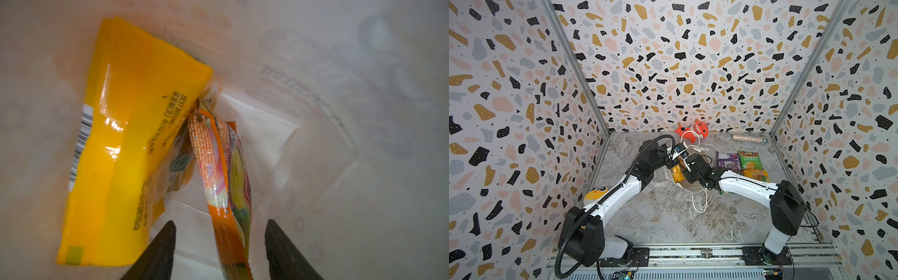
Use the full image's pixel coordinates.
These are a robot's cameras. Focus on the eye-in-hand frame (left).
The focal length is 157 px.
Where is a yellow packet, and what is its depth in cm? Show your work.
Position in the image: (126, 157)
Edges: (74, 265), (160, 39)
Apparent size = √((160 − 74)² + (265 − 39)²) = 242 px
Physical size ≈ 12.7 cm
Depth = focal length × physical size ÷ apparent size = 157 × 12.7 ÷ 242 = 8.2 cm
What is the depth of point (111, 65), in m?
0.079
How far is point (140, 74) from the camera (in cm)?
8.4
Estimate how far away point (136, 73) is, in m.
0.084
